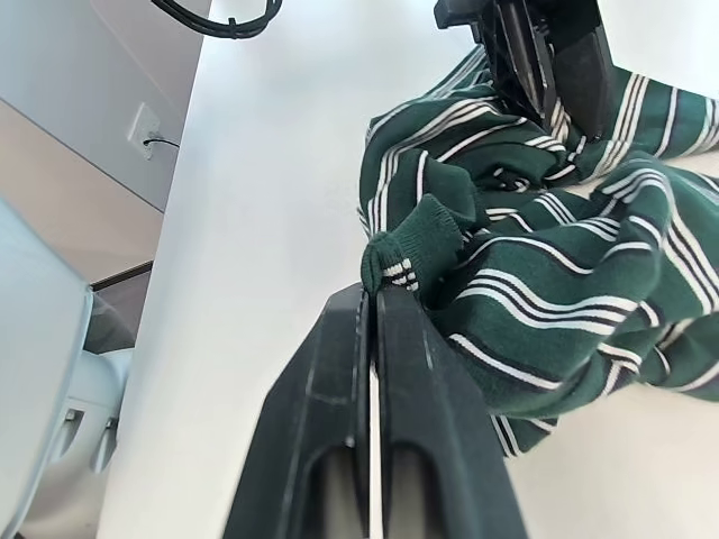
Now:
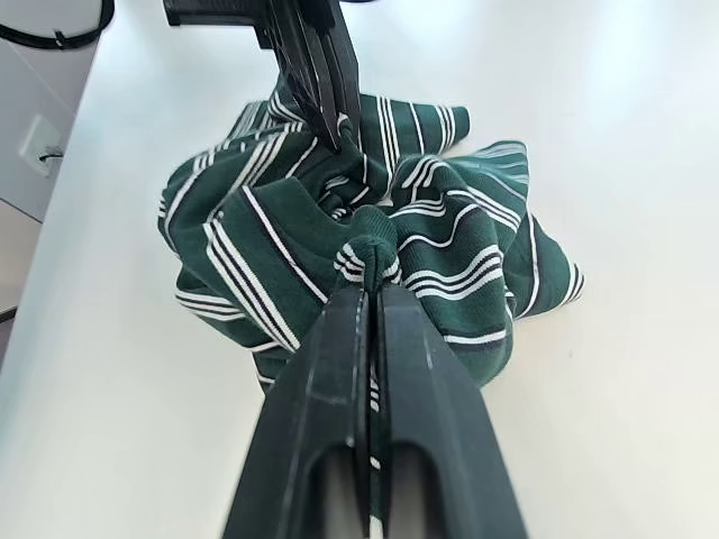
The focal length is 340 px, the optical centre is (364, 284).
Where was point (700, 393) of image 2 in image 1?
out of view
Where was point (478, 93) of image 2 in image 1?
hidden
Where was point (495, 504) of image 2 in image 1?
on the gripper
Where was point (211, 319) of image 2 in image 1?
hidden
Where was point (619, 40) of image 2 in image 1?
out of view
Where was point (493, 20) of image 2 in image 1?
out of view
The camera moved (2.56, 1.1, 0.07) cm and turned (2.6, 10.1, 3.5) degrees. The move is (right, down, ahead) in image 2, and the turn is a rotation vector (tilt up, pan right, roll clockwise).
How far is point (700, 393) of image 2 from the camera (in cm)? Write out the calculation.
Same point in image 1: out of view, so can't triangulate
Depth by eye ≈ 13.0 cm
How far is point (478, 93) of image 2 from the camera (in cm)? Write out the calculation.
Same point in image 1: hidden, so can't triangulate
Depth by eye ≈ 25.9 cm
